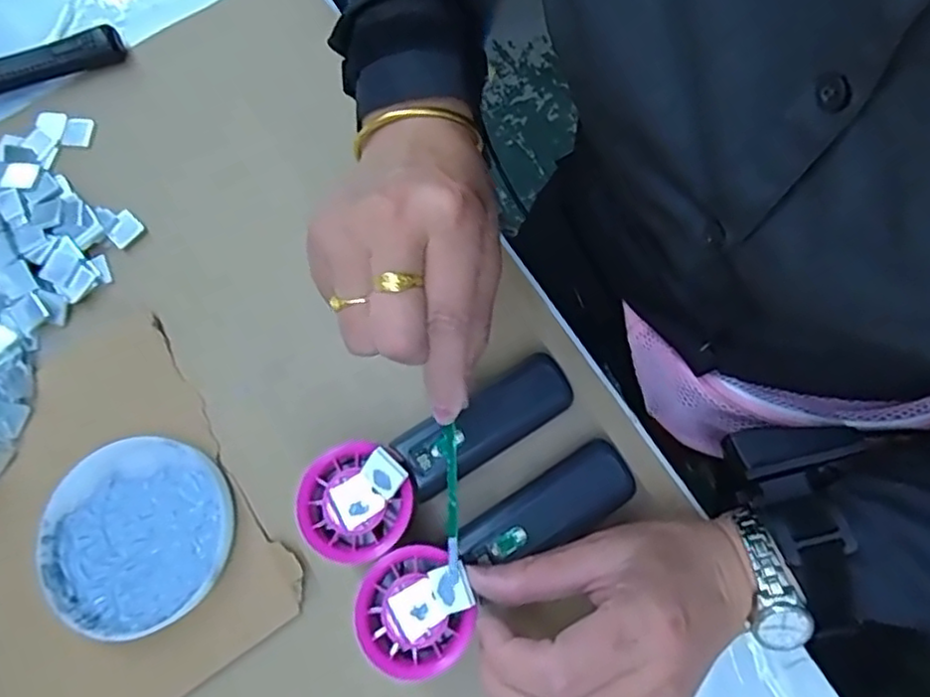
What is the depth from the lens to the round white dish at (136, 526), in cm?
36.1
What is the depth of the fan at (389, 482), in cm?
35.0
